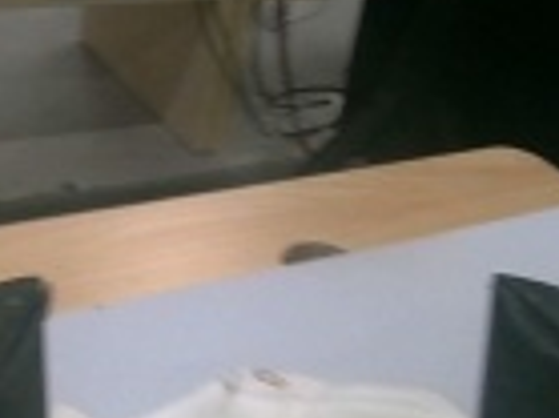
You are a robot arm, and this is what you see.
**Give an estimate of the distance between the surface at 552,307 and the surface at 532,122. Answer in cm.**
about 117.5 cm

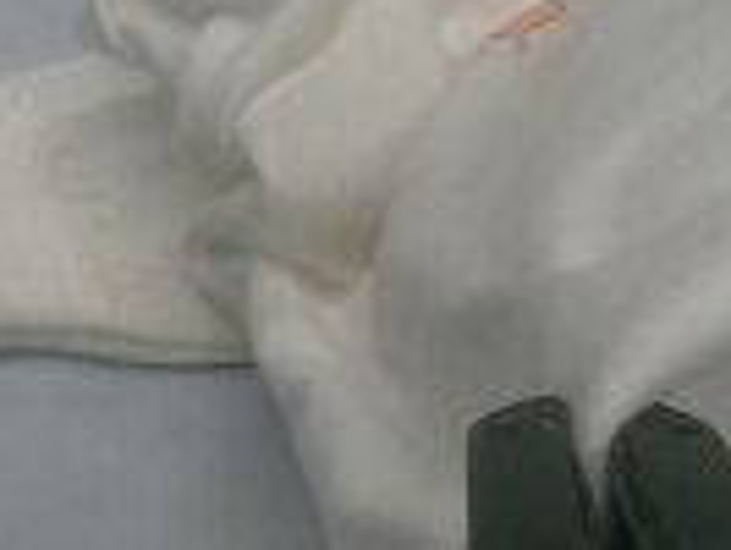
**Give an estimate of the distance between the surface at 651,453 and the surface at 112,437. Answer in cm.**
about 13.5 cm

